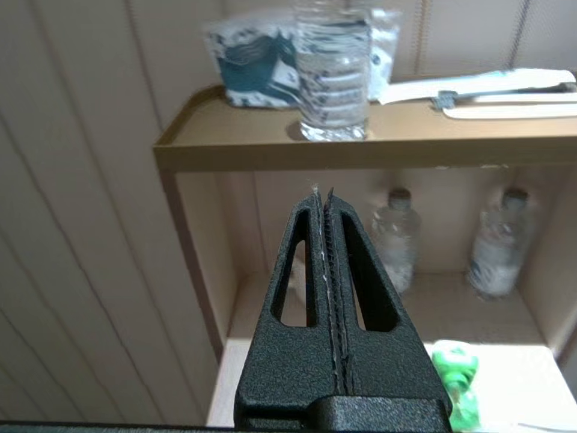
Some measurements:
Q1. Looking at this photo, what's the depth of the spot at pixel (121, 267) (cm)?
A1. 78.0 cm

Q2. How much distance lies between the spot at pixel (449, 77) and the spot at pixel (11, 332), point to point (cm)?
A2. 112.0 cm

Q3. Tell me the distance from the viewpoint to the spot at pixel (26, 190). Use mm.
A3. 689 mm

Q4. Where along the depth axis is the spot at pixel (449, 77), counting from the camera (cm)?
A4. 50.2 cm

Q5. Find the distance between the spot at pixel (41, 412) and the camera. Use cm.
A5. 121.3 cm

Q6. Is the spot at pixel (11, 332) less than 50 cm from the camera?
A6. No

